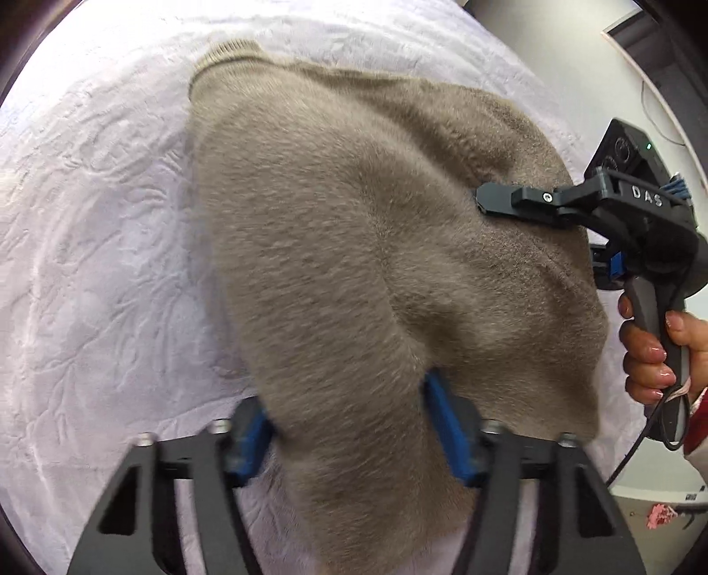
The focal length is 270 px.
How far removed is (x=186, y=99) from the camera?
229mm

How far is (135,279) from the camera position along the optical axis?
0.646ft

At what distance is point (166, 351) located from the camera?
0.19 meters

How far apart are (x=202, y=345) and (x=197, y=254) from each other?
0.08 m

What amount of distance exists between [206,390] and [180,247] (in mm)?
133

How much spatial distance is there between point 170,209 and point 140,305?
0.327ft

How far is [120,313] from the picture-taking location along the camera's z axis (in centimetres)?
18.3

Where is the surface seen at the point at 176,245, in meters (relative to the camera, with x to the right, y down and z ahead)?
(-0.170, -0.055, 0.217)

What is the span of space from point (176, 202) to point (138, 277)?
0.08 metres

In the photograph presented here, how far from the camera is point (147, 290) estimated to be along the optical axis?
0.20 m

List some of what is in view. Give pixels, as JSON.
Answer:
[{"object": "taupe knitted sweater", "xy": [354, 230]}, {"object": "pale embossed bedspread", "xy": [98, 248]}, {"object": "cable", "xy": [631, 453]}]

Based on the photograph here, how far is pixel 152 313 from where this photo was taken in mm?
200

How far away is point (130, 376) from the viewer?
181 millimetres

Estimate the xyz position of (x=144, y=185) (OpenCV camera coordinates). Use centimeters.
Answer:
(-22.7, -12.6, 20.9)

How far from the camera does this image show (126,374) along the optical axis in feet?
0.59
